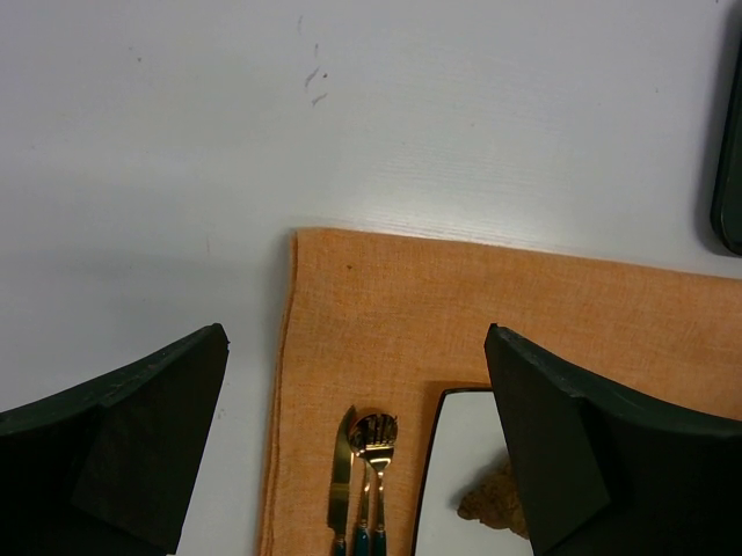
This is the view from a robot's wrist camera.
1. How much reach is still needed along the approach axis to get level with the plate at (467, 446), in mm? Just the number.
52
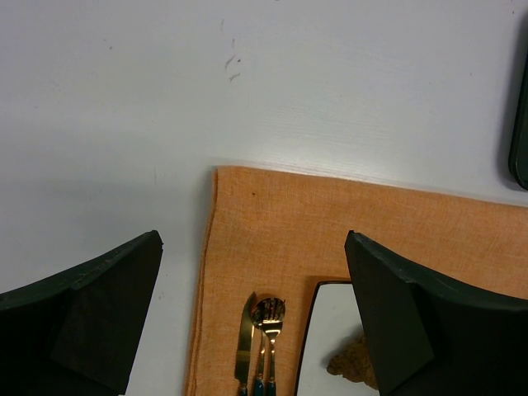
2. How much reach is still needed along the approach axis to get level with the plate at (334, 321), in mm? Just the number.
50
